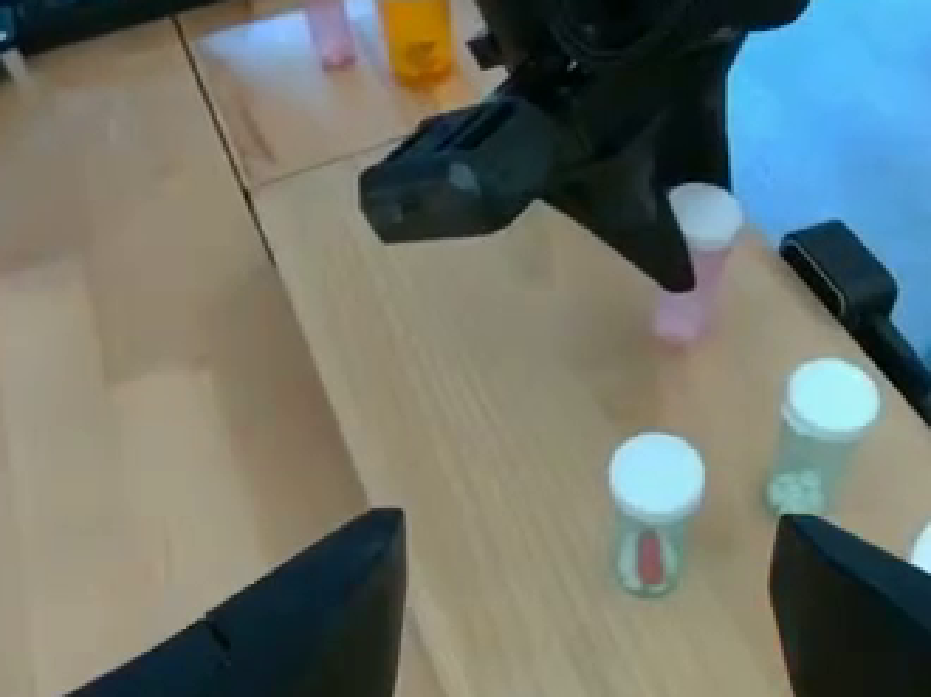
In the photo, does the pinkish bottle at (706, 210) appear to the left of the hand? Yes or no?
no
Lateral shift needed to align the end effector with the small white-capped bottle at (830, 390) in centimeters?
8.5 centimetres to the right
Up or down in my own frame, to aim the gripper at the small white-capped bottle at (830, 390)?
down
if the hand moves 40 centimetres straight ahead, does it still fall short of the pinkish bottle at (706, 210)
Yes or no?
no
